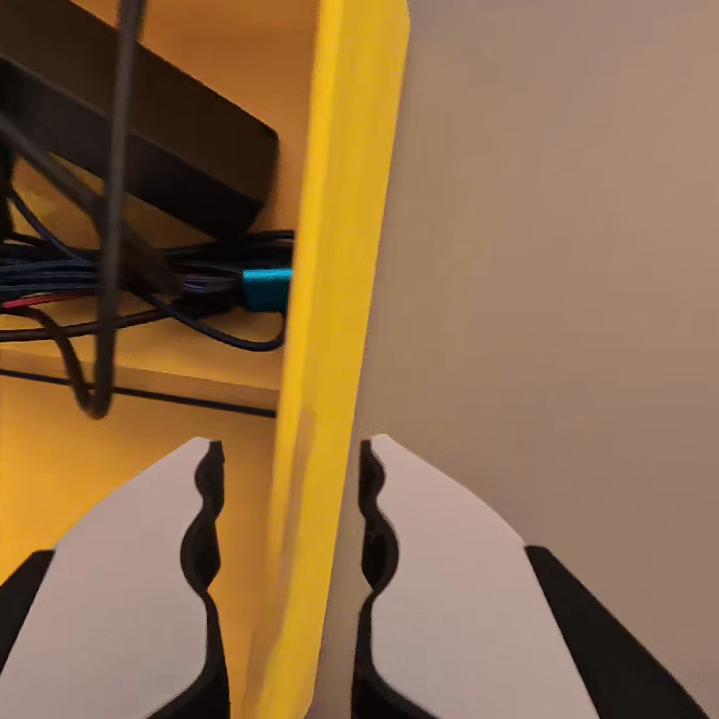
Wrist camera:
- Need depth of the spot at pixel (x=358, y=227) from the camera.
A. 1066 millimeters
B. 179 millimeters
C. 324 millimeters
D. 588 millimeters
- B. 179 millimeters
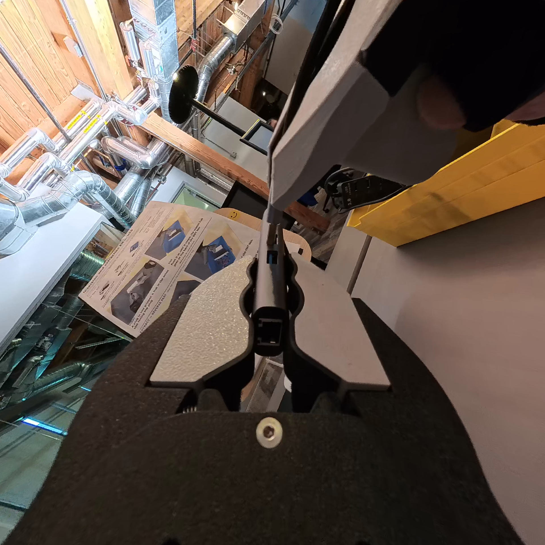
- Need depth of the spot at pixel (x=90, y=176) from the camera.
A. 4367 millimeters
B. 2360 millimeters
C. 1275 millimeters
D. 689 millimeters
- B. 2360 millimeters
